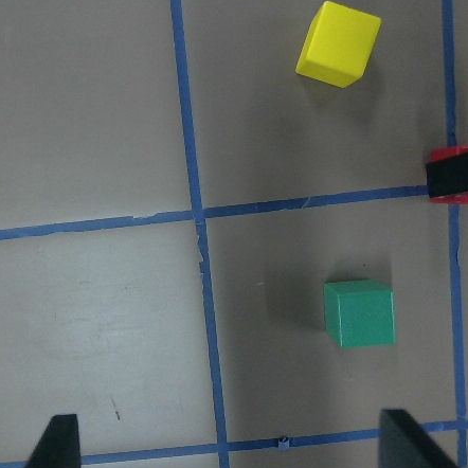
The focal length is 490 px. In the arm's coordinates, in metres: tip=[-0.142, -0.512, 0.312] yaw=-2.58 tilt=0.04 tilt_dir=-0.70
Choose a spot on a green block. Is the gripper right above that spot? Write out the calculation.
Green block: at (359, 305)
Going straight down, the gripper lands at: (206, 280)
Error right in the picture ≈ 0.130 m
Error up in the picture ≈ -0.017 m
Picture right, in the arm's axes = (cos(yaw), sin(yaw)) = (cos(-2.58), sin(-2.58)) = (-0.846, -0.533)
Picture up, in the arm's axes = (-sin(yaw), cos(yaw)) = (0.533, -0.846)
Move = error right * picture right + error up * picture up = 0.130 * (-0.846, -0.533) + (-0.017) * (0.533, -0.846) = (-0.119, -0.055) m
Target = tip + move = (-0.142, -0.512) + (-0.119, -0.055) = (-0.261, -0.567) m
Distance to move = sqrt((-0.119)^2 + (-0.055)^2) = 0.131 m
Lined up (within 0.02 m)? 0.131 >= 0.02, so no
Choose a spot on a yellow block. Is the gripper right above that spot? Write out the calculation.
Yellow block: at (343, 32)
Going straight down, the gripper lands at: (206, 280)
Error right in the picture ≈ 0.113 m
Error up in the picture ≈ 0.210 m
Picture right, in the arm's axes = (cos(yaw), sin(yaw)) = (cos(-2.58), sin(-2.58)) = (-0.846, -0.533)
Picture up, in the arm's axes = (-sin(yaw), cos(yaw)) = (0.533, -0.846)
Move = error right * picture right + error up * picture up = 0.113 * (-0.846, -0.533) + 0.210 * (0.533, -0.846) = (0.016, -0.238) m
Target = tip + move = (-0.142, -0.512) + (0.016, -0.238) = (-0.126, -0.750) m
Distance to move = sqrt(0.016^2 + (-0.238)^2) = 0.239 m
Lined up (within 0.02 m)? 0.239 >= 0.02, so no
